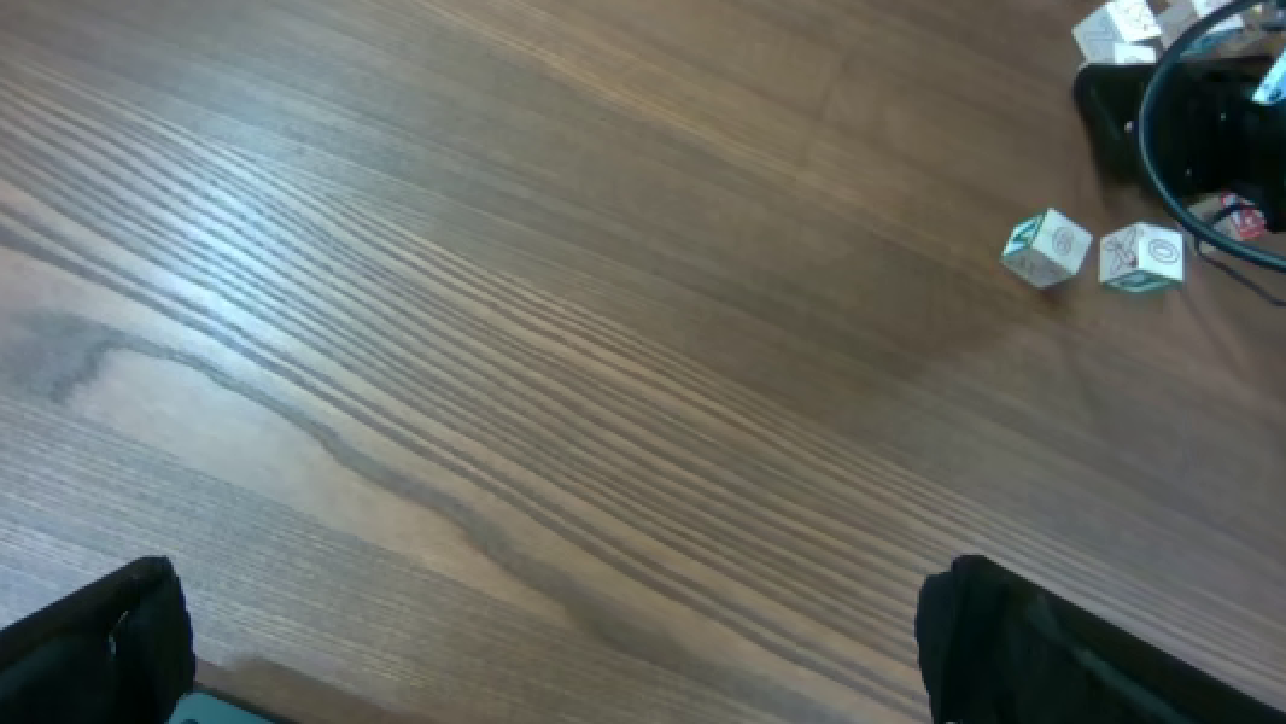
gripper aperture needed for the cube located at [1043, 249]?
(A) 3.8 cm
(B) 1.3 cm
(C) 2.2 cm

(A) 3.8 cm

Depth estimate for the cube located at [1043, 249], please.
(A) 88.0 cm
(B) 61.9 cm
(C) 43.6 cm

(C) 43.6 cm

